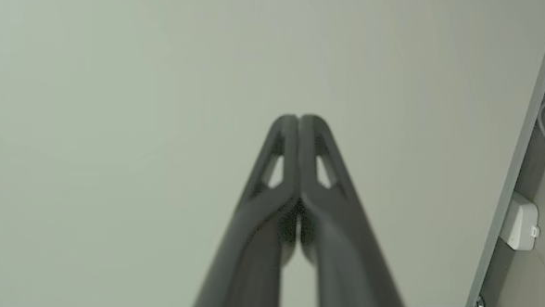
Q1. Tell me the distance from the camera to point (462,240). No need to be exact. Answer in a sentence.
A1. From where the picture was taken, point (462,240) is about 87 centimeters away.

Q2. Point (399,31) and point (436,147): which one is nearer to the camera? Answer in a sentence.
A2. Between point (399,31) and point (436,147), the one closer to the camera is point (399,31).

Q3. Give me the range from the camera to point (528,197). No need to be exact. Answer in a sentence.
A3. From the viewpoint of this photo, point (528,197) is 86 centimeters away.

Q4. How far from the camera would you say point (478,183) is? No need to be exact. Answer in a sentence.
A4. Seen from the camera, point (478,183) lies at a depth of 80 centimeters.

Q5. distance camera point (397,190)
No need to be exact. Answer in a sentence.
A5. The depth at point (397,190) is 81 centimeters.

